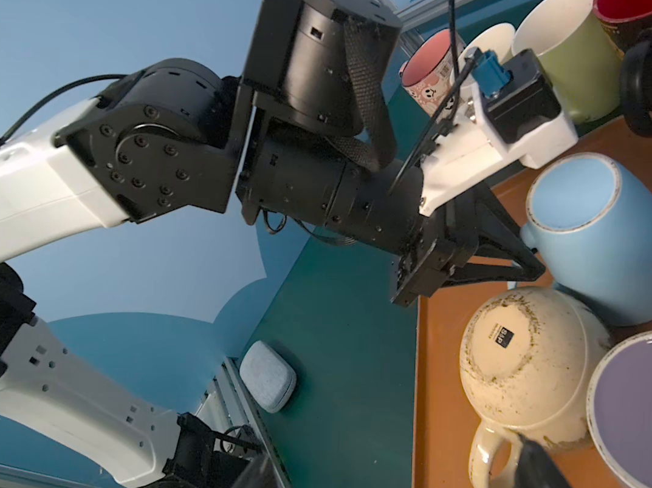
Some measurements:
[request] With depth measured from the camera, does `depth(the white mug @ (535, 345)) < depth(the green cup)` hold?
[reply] Yes.
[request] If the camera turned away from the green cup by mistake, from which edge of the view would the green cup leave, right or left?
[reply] Right.
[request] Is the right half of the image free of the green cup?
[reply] No.
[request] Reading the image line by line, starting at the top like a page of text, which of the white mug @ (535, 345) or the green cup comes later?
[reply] The white mug.
